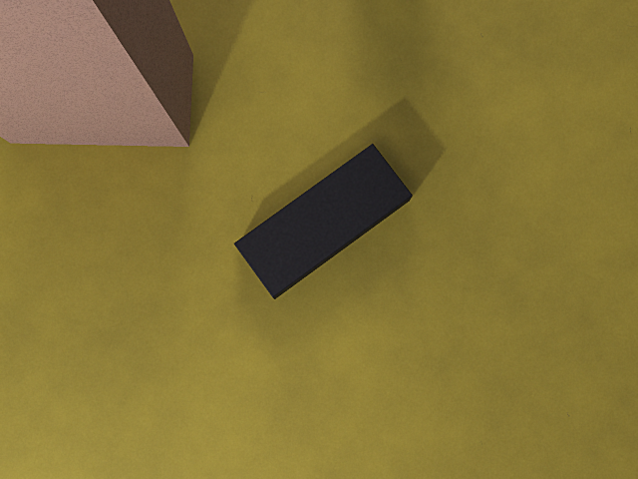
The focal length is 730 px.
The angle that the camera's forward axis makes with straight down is 8 degrees.
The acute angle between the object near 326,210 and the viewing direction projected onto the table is 54 degrees.
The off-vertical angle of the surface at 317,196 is 90 degrees.
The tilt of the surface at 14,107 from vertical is 0 degrees.
